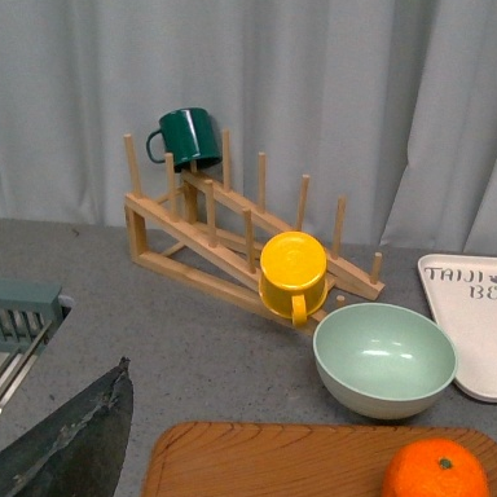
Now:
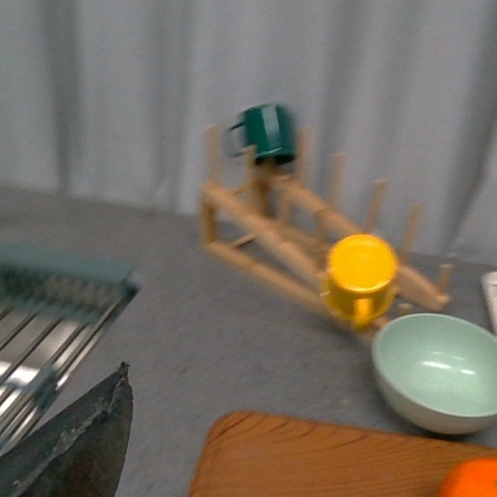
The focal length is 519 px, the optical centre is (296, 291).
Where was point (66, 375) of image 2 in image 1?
[0, 408]
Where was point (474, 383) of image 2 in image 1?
[413, 366]
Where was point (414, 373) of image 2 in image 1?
[355, 363]
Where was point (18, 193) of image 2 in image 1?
out of view
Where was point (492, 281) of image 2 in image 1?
[424, 264]
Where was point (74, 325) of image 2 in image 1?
[4, 354]
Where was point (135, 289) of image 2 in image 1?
[66, 309]
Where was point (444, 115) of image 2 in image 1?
[361, 107]
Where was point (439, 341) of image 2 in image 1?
[376, 329]
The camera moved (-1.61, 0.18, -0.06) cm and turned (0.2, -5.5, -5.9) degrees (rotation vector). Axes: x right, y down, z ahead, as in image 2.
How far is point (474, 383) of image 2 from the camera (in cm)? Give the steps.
In image 1: (413, 366)
Lens distortion: small
Without the rotation = (413, 366) rotated by (-0.2, 5.5, 5.9) degrees = (458, 384)
Shift in x = 458 - 474 = -16 px
Pixels from centre = 458 - 296 = 162 px
Depth = (focal length · move right - pixels from centre · move ahead) / shift = (519 · (-1.61) - 162 · (-0.06)) / (-16) = (-835.59 - (-9.72)) / (-16) = -825.87 / (-16) = 51.6 cm
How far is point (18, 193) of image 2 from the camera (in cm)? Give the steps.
In image 1: out of view, so can't triangulate
Depth by eye ≈ 82.1 cm
